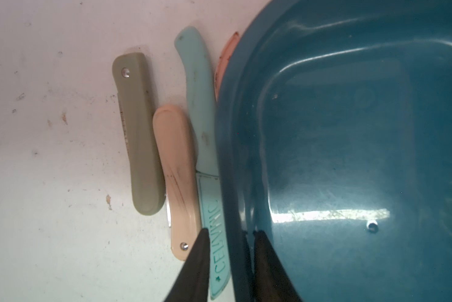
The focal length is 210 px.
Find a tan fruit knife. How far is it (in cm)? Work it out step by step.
Location: (172, 128)
Opposite edges: (165, 183), (195, 179)
Apparent span = √((195 − 165)² + (183 − 179)²) = 30 px
Physical span ≈ 1.9 cm
Depth = focal length × physical span / apparent span = 210 × 1.9 / 30 = 13.3 cm
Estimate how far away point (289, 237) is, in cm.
12.9
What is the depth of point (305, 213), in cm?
12.8
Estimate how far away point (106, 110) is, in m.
0.140
